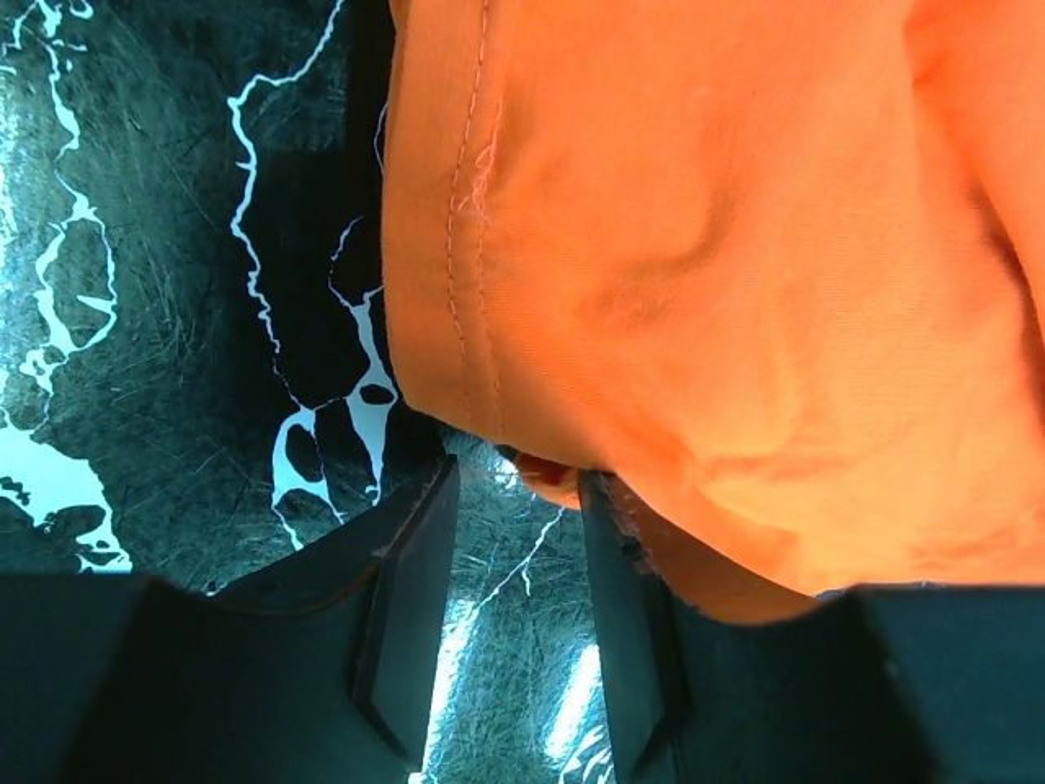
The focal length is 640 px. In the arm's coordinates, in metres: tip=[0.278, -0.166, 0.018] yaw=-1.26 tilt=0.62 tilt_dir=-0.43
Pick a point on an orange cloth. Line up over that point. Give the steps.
Orange cloth: at (715, 245)
Going straight down, the gripper lands at: (509, 472)
Offset right in the image: about 0.041 m
Offset up in the image: about 0.053 m
Image right, in the arm's axes = (cos(yaw), sin(yaw)) = (cos(-1.26), sin(-1.26)) = (0.306, -0.952)
Image up, in the arm's axes = (-sin(yaw), cos(yaw)) = (0.952, 0.306)
Move = offset right * image right + offset up * image up = 0.041 * (0.306, -0.952) + 0.053 * (0.952, 0.306) = (0.063, -0.023) m
New position = tip + move = (0.278, -0.166) + (0.063, -0.023) = (0.341, -0.189) m
Distance to move = sqrt(0.063^2 + (-0.023)^2) = 0.067 m
Lined up already (within 0.02 m)? 0.067 >= 0.02, so no
